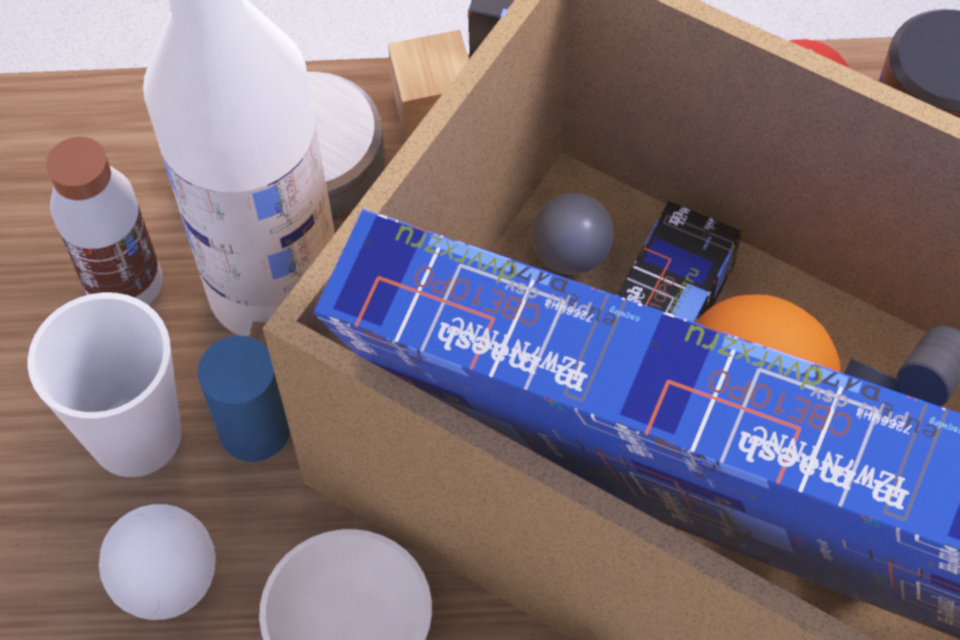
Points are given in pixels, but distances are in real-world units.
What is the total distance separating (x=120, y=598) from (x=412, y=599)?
143 millimetres

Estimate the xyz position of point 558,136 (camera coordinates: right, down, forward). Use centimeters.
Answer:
(4.5, -10.4, 97.0)

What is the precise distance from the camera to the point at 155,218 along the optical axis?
0.98 meters

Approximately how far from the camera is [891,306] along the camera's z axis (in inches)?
36.58

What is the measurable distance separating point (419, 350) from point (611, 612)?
19.1cm

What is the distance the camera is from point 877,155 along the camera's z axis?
0.83m

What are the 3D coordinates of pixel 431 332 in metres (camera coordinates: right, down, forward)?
(-0.019, 0.005, 0.671)

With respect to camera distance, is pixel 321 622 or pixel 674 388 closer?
pixel 674 388

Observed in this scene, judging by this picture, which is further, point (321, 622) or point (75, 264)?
point (75, 264)

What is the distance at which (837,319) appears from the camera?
0.94 meters

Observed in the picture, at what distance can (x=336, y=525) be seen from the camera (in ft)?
2.90

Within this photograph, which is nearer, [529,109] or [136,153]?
[529,109]

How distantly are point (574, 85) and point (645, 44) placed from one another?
0.240 ft

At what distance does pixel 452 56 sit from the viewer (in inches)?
38.47

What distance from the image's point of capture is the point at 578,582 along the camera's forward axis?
781mm

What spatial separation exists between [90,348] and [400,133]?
23.6 cm

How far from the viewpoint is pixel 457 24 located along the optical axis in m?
1.82
